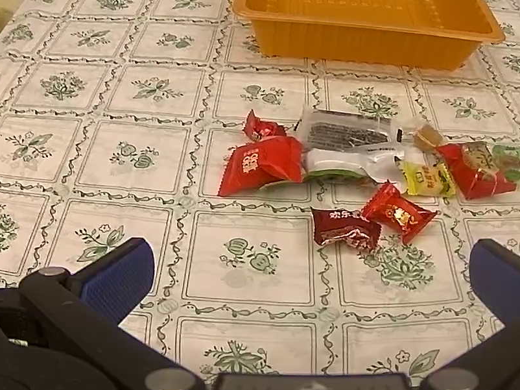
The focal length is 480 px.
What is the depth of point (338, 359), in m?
0.27
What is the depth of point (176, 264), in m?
0.30
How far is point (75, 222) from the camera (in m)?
0.32
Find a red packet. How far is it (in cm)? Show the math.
Position in the image: (388, 207)
Opposite edges: (372, 196), (421, 229)
Span in the image = sqrt((421 - 372)**2 + (229 - 196)**2) = 59 px
True span ~ 4.3 cm
Depth = focal length * true span / span in the image = 480 * 4.3 / 59 = 35.0 cm
